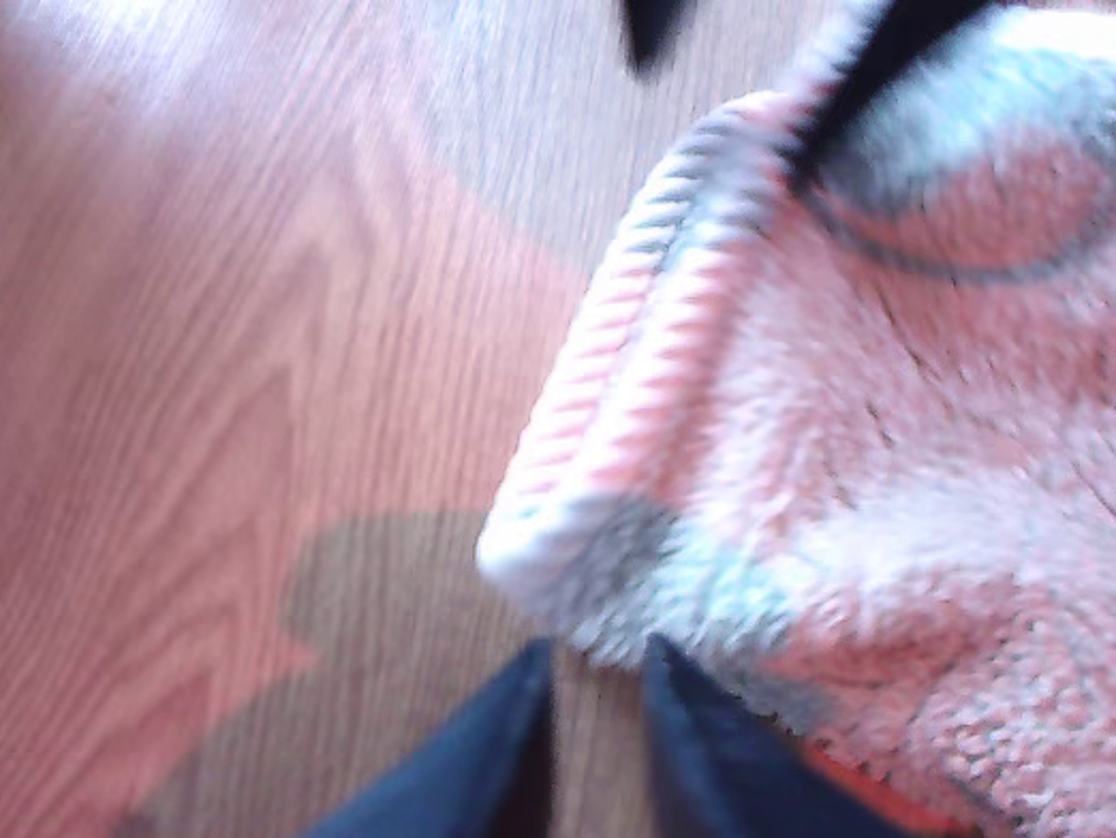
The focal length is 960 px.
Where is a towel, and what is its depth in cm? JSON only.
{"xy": [935, 576], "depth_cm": 16.5}
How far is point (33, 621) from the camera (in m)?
0.224
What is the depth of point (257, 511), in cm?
22.2
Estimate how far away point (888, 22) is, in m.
0.146
